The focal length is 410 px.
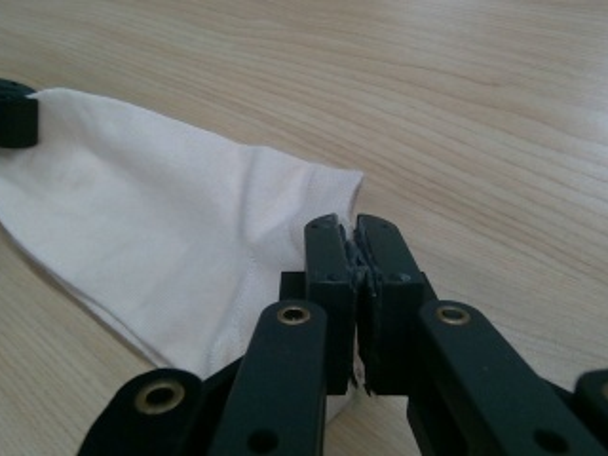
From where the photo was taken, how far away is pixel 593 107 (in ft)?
0.59

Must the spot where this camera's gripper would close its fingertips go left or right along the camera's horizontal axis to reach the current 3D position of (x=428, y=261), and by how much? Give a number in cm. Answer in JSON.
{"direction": "right", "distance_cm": 3.4}

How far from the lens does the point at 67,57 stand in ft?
0.91

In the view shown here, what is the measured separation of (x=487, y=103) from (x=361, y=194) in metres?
0.08

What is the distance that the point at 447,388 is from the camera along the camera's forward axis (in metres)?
0.06

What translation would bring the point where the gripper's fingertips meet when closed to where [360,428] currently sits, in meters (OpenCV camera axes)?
(0.005, 0.054, 0.011)

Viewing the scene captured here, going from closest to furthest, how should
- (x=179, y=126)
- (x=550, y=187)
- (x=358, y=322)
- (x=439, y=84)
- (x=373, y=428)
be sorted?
(x=358, y=322)
(x=373, y=428)
(x=550, y=187)
(x=179, y=126)
(x=439, y=84)

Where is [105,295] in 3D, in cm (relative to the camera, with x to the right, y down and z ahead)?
(-7.6, 2.6, 16.1)

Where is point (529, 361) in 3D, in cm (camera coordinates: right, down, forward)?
(7.0, 4.2, 12.6)

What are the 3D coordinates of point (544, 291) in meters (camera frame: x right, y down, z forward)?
(0.082, 0.022, 0.137)

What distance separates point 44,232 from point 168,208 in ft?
0.18

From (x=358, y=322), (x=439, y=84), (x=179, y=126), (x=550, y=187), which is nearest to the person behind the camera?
(x=358, y=322)

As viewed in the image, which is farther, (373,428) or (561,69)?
(561,69)

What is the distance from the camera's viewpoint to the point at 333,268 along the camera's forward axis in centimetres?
8.3

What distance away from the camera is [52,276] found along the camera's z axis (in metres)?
0.17

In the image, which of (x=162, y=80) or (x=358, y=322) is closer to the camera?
(x=358, y=322)

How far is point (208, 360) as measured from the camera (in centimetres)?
12.8

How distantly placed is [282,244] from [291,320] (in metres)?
0.08

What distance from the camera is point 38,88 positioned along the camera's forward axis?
26.2 cm

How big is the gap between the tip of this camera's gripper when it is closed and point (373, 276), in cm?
2.9

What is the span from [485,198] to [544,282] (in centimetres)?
3.9

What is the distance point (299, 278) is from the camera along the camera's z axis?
0.298ft

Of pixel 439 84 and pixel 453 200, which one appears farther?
pixel 439 84

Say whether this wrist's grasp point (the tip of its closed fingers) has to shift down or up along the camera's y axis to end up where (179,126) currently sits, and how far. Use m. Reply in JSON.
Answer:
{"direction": "up", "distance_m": 0.051}

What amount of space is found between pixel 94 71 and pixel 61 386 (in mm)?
199

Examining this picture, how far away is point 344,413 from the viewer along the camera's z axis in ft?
0.42

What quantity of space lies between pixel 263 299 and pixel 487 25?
0.648 ft
